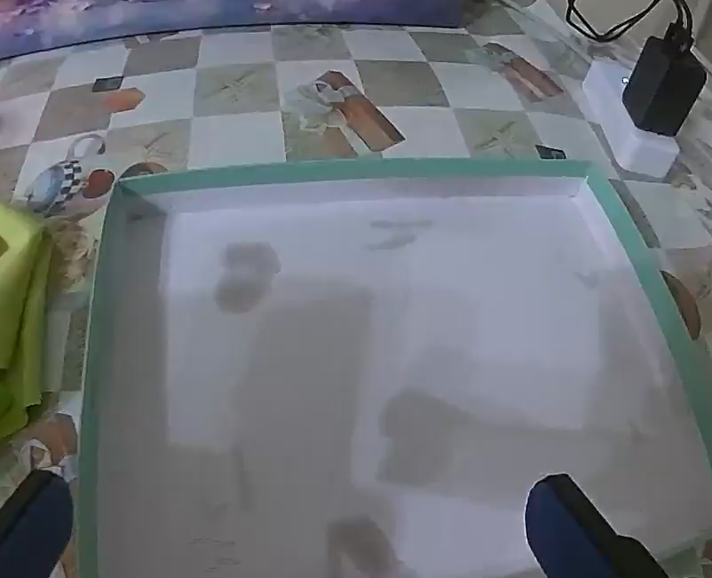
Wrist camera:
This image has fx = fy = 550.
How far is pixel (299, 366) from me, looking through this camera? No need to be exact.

26 centimetres

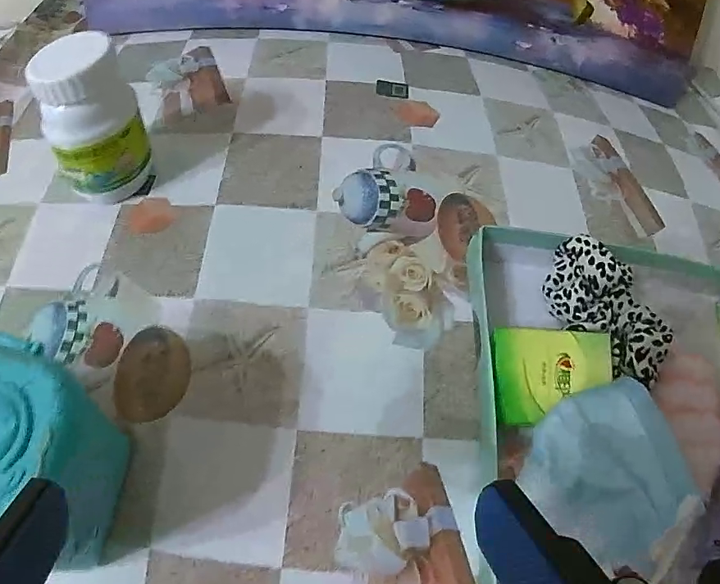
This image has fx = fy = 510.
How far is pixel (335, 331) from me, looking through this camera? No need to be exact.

27 centimetres

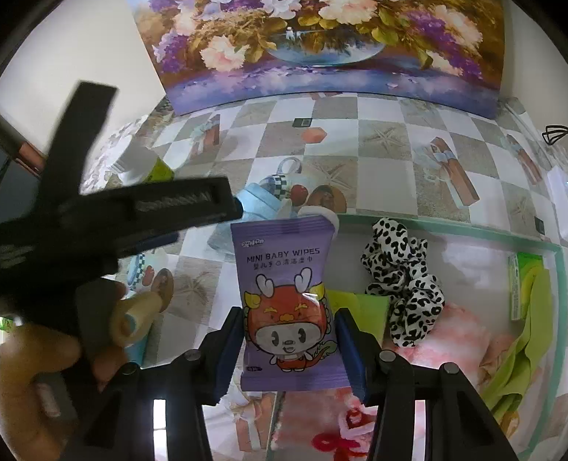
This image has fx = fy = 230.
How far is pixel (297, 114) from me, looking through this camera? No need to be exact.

29 centimetres

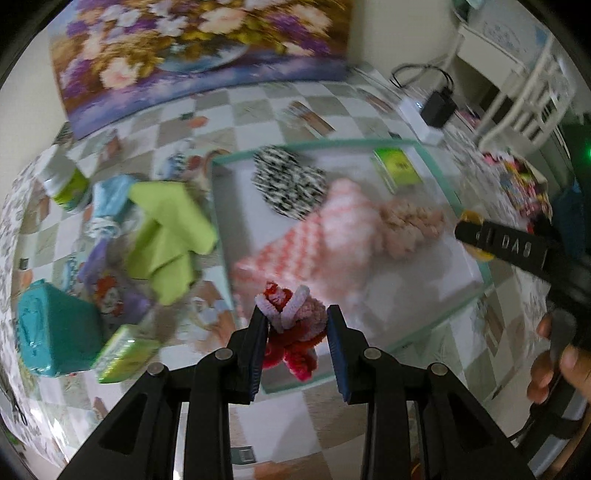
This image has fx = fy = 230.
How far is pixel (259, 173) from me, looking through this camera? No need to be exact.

22 centimetres

